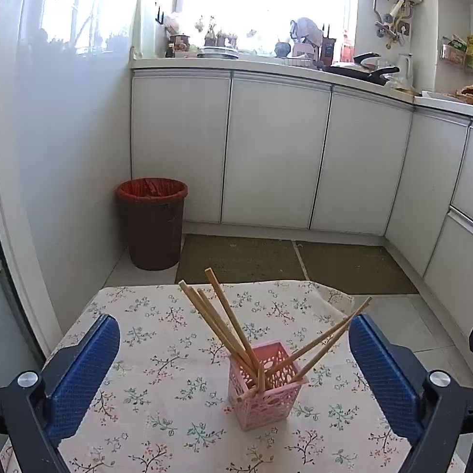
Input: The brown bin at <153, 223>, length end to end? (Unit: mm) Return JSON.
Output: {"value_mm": 372}
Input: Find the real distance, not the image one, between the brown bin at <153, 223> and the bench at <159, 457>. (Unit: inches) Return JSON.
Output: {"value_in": 31.9}
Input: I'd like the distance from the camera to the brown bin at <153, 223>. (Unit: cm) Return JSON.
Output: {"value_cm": 100.7}
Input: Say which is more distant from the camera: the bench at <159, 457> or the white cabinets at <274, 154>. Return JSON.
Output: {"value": "white cabinets"}
